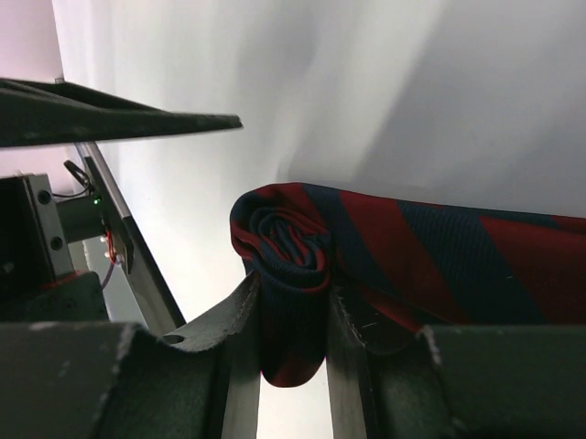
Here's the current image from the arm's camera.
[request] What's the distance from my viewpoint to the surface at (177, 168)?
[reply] 0.296 meters
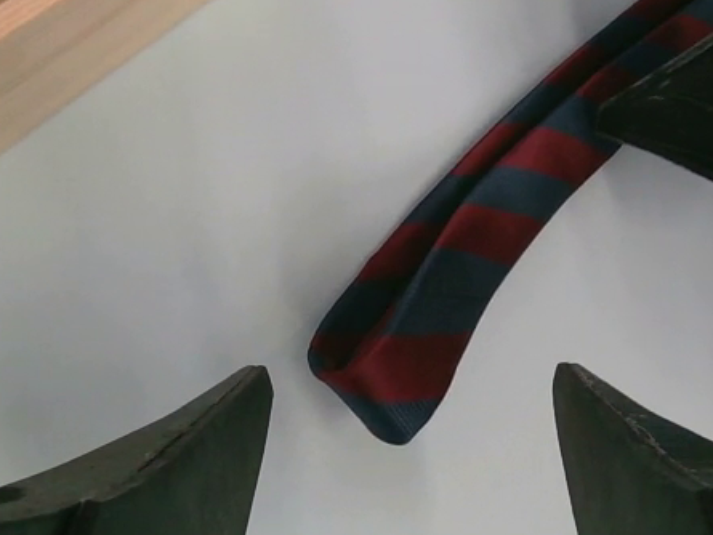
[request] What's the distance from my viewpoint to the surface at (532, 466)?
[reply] 0.244 meters
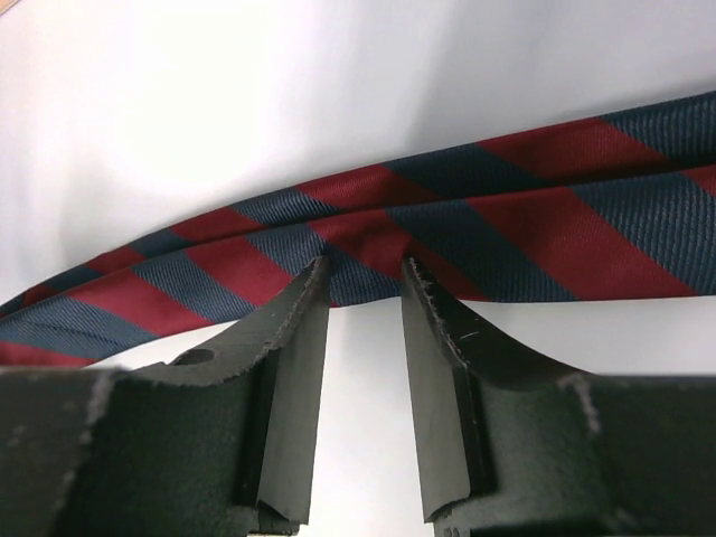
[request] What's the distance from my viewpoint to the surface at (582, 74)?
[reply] 0.138 meters
